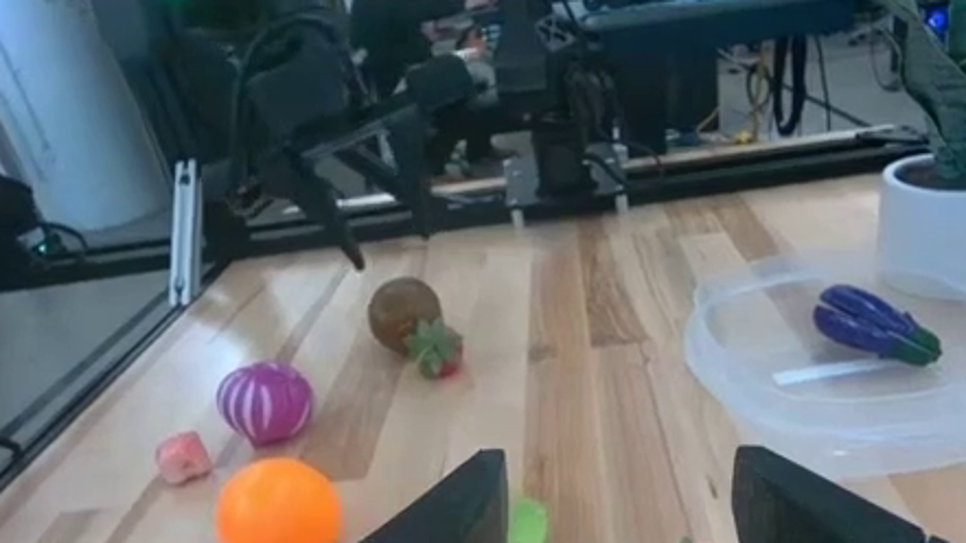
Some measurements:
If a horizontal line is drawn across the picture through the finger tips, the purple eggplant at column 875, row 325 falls above it.
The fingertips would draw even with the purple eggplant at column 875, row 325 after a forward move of 28.4 cm.
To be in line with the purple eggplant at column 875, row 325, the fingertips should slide 16.9 cm right.
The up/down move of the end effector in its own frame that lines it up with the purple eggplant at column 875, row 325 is 7.0 cm down.
